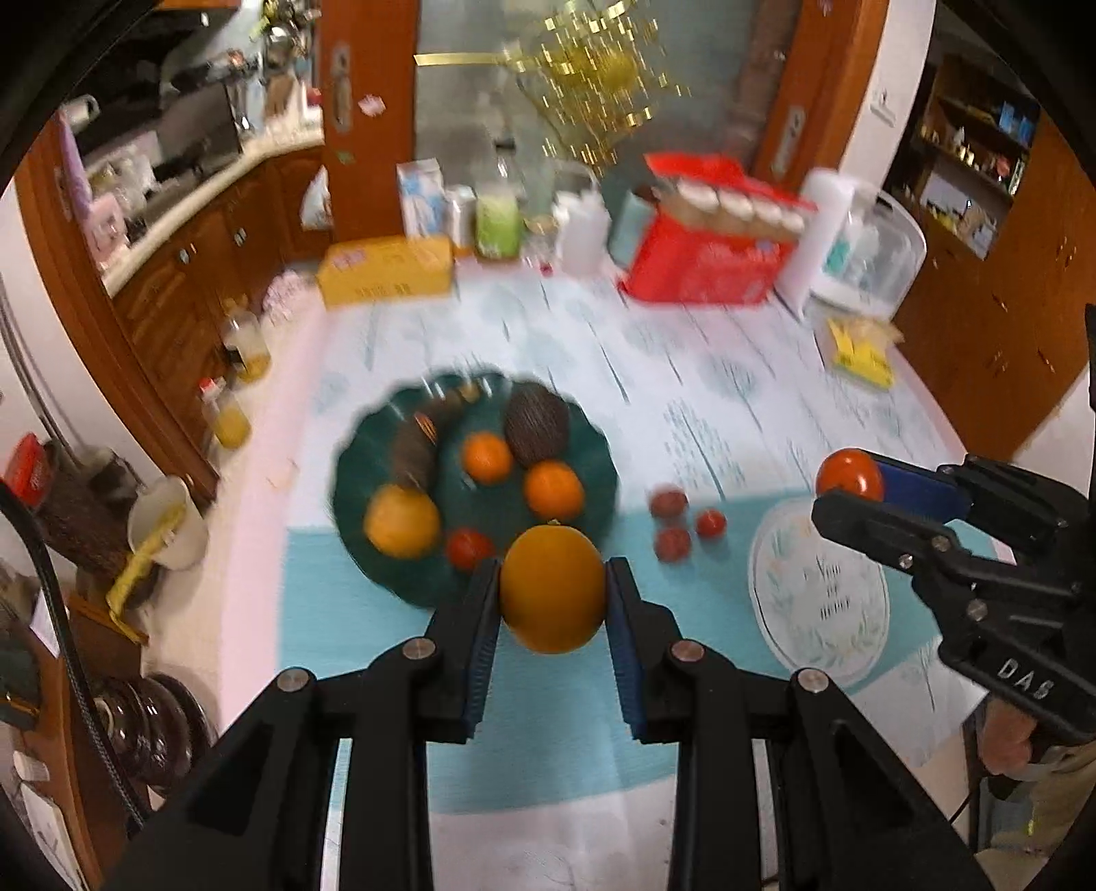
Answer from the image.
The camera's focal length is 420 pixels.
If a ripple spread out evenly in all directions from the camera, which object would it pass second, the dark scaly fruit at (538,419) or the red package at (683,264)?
The red package.
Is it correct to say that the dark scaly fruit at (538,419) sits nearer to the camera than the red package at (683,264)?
Yes.
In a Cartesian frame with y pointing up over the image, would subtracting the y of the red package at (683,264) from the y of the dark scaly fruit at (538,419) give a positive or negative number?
Negative.
